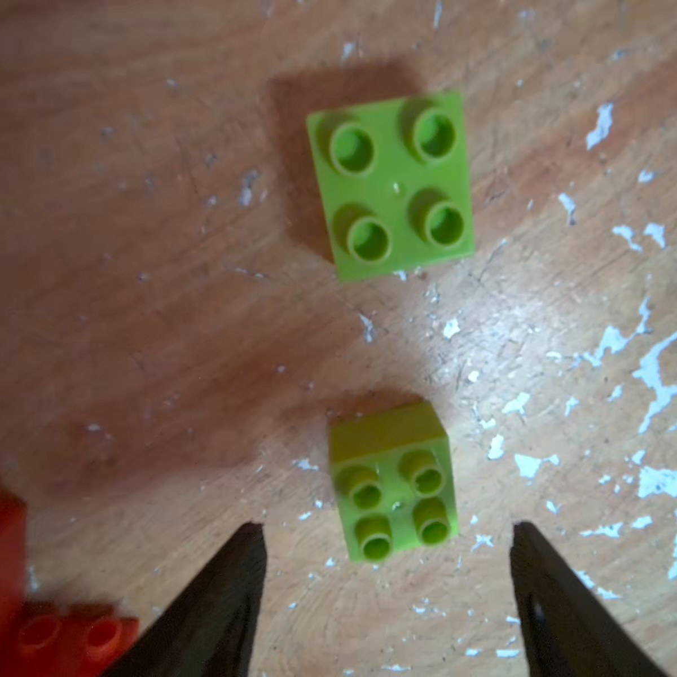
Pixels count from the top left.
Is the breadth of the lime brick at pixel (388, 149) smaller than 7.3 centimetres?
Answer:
yes
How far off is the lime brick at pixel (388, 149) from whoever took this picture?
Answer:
3 inches
